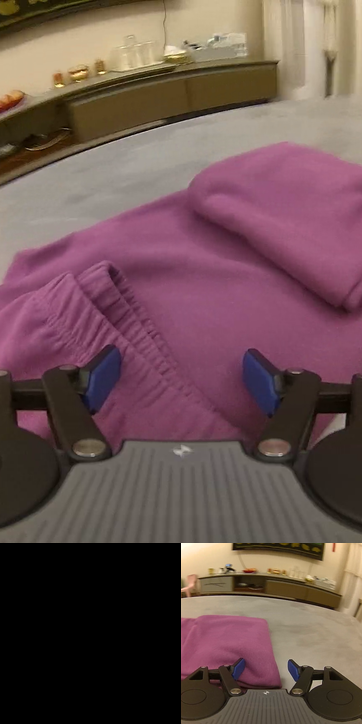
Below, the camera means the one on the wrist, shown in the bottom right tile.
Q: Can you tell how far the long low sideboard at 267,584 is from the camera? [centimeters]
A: 123.0 centimeters
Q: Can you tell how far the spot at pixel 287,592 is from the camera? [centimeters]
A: 127.7 centimeters
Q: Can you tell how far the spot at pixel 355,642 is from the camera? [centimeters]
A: 27.3 centimeters
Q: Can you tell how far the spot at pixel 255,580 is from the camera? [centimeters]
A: 143.9 centimeters
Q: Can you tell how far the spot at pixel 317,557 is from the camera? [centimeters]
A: 113.1 centimeters
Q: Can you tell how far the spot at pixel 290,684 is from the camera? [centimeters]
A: 14.7 centimeters
